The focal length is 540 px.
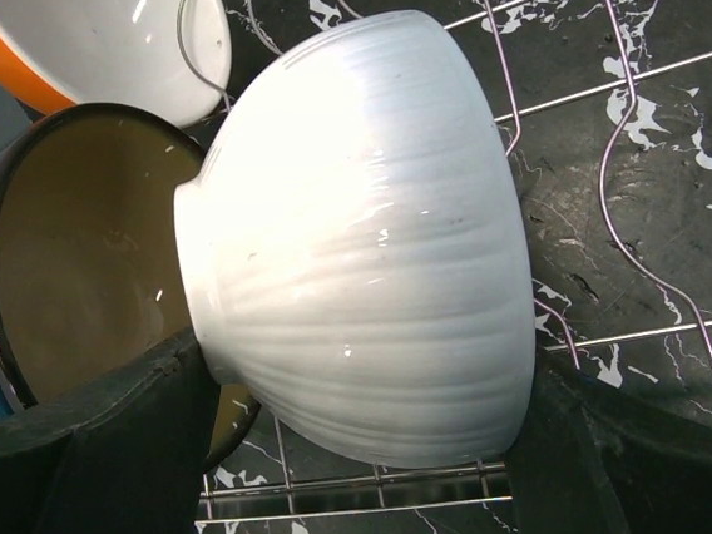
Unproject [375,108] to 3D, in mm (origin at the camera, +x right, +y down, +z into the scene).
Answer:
(3, -27, 92)

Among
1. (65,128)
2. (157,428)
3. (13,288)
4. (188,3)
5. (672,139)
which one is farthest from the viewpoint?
(188,3)

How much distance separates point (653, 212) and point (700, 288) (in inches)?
1.33

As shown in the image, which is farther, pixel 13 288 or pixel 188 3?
pixel 188 3

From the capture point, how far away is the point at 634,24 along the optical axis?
218 millimetres

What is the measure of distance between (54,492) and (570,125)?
22.1 centimetres

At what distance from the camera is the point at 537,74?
0.762ft

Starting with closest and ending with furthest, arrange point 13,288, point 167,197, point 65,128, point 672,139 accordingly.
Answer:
point 13,288 → point 65,128 → point 167,197 → point 672,139

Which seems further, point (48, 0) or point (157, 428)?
point (48, 0)

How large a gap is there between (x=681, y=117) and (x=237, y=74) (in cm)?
21.1

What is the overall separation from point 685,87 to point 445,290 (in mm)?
184

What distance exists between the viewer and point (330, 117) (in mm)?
95

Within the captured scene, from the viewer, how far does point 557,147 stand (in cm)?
22.7

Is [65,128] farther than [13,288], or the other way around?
[65,128]

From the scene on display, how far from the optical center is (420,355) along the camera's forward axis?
0.300 feet

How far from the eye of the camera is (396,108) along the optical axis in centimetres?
9.1

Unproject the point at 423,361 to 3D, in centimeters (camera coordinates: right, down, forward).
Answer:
(1.1, 1.6, 9.2)

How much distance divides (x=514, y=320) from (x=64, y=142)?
137mm

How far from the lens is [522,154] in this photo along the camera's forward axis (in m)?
0.232

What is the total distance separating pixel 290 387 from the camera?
10.3 centimetres

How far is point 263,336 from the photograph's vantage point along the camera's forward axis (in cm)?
10.2

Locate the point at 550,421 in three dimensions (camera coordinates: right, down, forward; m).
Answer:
(0.035, 0.028, 0.097)

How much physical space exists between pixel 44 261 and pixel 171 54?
143mm
